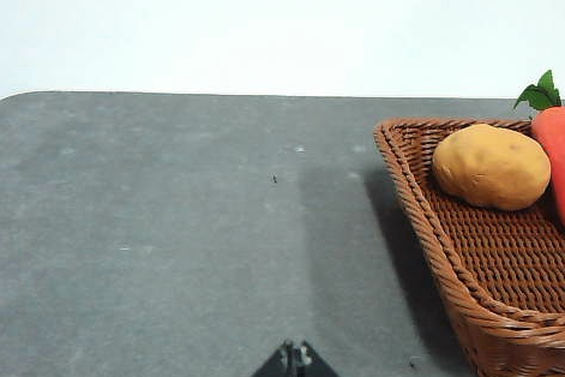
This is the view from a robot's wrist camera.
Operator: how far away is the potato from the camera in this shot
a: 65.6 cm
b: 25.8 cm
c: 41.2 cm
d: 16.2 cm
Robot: c
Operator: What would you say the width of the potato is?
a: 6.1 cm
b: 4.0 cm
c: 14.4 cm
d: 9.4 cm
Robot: a
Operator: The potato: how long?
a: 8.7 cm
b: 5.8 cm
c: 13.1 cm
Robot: a
